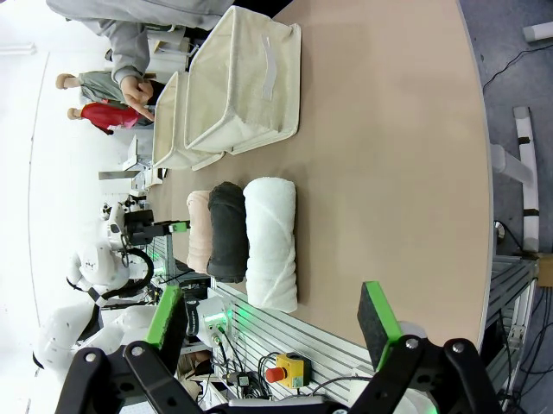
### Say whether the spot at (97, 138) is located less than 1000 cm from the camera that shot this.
yes

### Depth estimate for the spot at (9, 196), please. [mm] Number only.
3415

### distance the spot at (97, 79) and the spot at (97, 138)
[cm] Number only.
256.3

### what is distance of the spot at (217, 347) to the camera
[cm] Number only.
115.5

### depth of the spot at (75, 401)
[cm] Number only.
7.4

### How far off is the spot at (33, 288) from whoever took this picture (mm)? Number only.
3561

